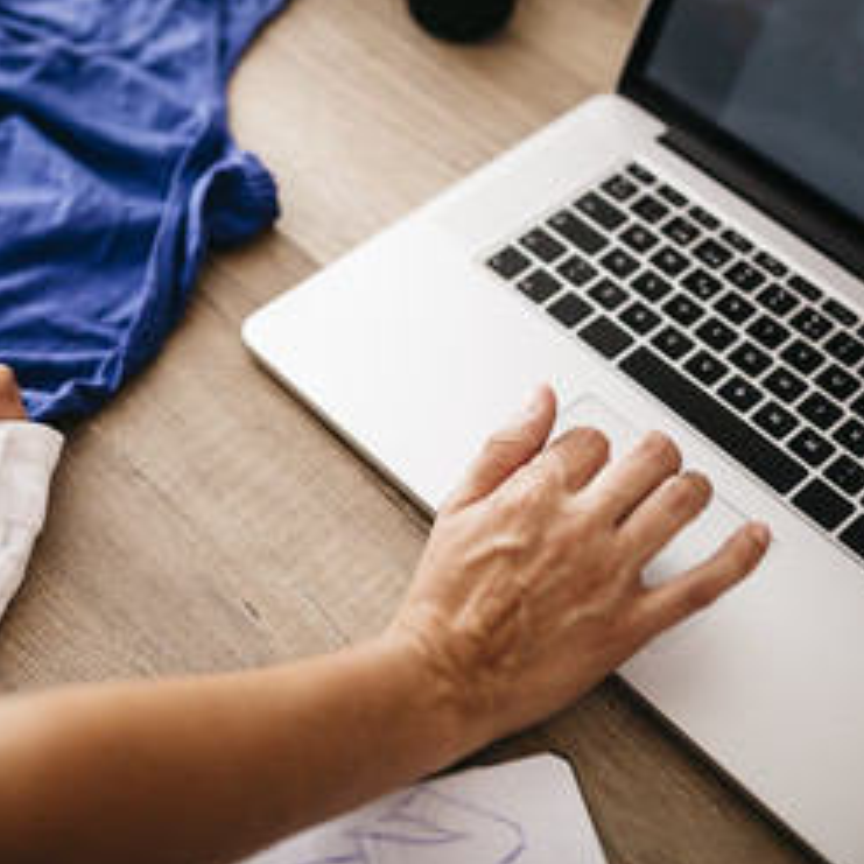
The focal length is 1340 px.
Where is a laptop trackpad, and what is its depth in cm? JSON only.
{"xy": [687, 536], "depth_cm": 51.7}
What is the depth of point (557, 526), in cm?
49.9
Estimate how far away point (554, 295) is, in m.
0.581
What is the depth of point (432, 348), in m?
0.571
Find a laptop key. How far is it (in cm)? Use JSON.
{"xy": [715, 421], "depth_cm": 54.3}
